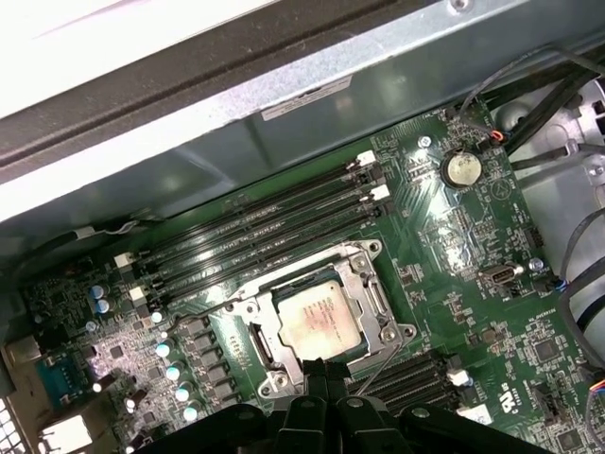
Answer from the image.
**Question:** How far is the coin battery at (460,169) from me, looking through this camera? Round it.
**Answer:** 22 cm.

**Question:** How far away from the viewer does the spot at pixel (344,177) sit? Round it.
**Answer:** 22 cm.

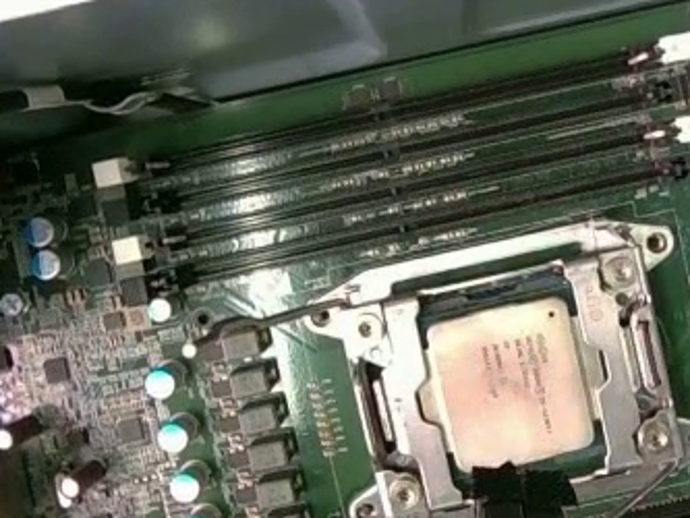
**Question:** How far is the silvery-grey square cpu at (510,382) from me, looking through this camera? Round it.
**Answer:** 22 cm.

**Question:** How far away from the viewer does the cpu cover at (624,301) sit? Round it.
**Answer:** 21 cm.

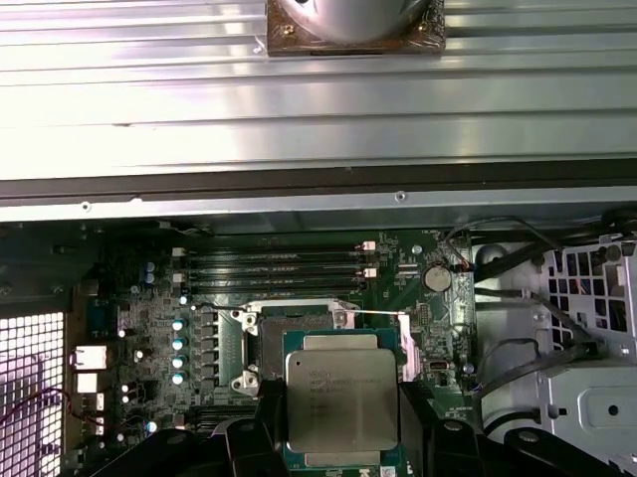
**Question:** How far is the socket at (300,320) from me, looking through this camera? Round it.
**Answer:** 31 cm.

**Question:** How far away from the viewer does the chip at (340,398) sit? Round it.
**Answer:** 15 cm.

